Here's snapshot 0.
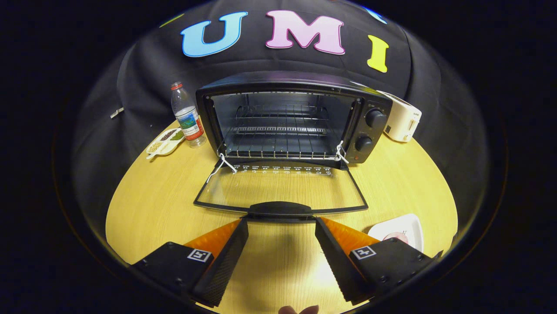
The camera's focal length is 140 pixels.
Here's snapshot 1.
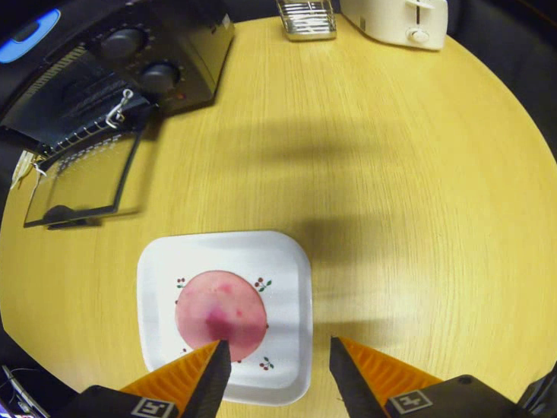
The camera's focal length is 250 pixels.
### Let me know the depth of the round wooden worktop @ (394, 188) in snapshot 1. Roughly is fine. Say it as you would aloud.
Eight inches

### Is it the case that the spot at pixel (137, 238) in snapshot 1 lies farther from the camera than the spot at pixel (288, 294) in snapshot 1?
Yes

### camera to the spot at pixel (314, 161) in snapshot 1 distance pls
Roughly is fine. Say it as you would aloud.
Nine inches

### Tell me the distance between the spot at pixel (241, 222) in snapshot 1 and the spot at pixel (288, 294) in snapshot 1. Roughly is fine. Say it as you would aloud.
Three inches

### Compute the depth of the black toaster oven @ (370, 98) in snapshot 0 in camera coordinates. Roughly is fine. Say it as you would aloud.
Seven inches

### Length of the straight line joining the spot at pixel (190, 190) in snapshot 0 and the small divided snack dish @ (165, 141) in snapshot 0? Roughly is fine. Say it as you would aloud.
Twelve inches

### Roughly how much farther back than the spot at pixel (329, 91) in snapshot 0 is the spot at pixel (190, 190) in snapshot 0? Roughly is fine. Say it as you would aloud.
Three inches

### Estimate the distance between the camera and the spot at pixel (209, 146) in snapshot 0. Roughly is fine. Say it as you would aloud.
Fifteen inches

